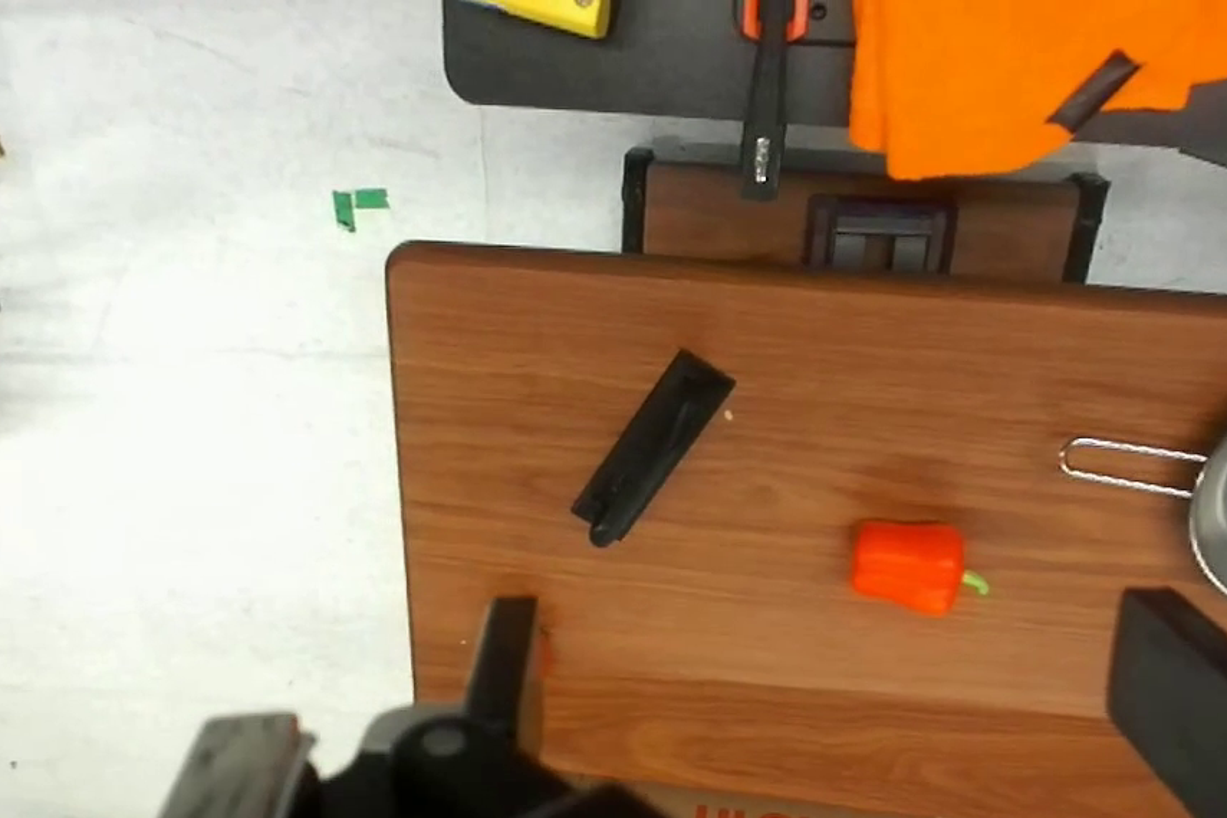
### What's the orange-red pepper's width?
5.9 cm

